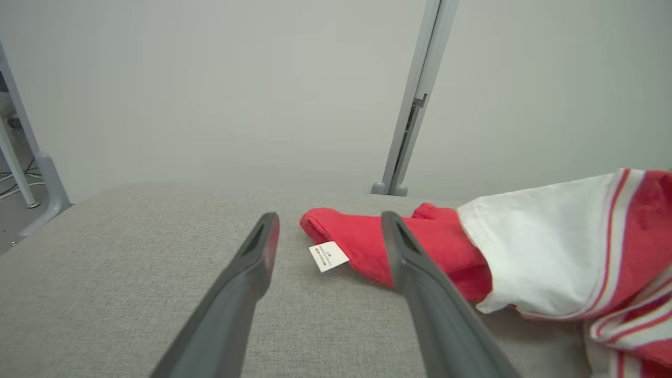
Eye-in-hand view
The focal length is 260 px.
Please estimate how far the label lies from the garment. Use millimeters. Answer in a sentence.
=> The segment joining the label and the garment has a length of 172 mm.
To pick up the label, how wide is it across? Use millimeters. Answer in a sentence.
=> A gripper closing on the label needs an opening of about 28 mm.
